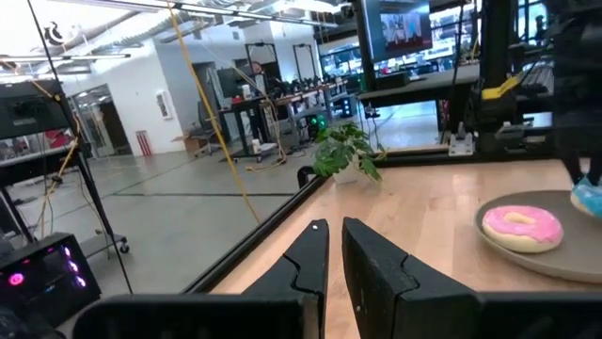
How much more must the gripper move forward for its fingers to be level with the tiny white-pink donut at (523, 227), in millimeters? 224 mm
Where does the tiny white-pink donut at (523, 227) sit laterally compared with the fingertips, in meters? 0.255 m to the right
